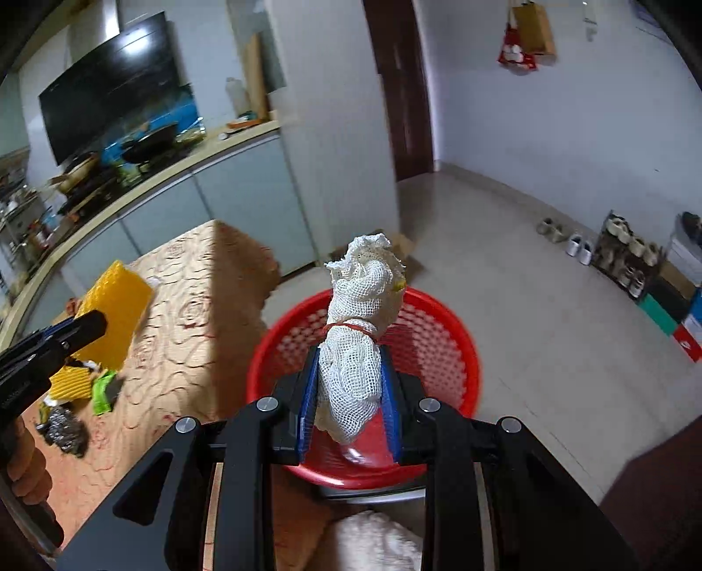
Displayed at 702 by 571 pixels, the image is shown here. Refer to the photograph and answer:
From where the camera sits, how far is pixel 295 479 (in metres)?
0.272

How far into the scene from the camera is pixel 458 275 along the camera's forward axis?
1195mm

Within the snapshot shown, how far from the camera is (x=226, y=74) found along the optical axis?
1021mm

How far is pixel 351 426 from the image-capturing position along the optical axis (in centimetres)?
9.7

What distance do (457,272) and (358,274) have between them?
3.962ft

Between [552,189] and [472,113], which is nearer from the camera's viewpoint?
[552,189]

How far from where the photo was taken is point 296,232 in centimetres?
123.6

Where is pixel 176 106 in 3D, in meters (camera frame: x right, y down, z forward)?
(-0.940, -0.992, 0.989)

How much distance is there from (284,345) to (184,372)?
117mm

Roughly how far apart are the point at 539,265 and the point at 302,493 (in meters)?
1.405

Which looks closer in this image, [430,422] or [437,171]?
[430,422]

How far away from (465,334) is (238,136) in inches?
40.70

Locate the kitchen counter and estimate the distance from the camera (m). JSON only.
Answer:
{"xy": [191, 159], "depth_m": 0.813}

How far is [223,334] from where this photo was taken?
29.7 cm

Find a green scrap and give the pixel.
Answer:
(102,390)

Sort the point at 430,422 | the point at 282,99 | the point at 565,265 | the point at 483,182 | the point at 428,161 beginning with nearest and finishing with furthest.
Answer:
the point at 430,422 < the point at 282,99 < the point at 565,265 < the point at 483,182 < the point at 428,161

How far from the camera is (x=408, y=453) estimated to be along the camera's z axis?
63 millimetres

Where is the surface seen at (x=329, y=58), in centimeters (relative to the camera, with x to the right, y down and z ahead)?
(-6.1, -71.0, 60.9)

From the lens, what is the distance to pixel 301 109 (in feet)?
2.252

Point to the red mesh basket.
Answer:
(438, 334)
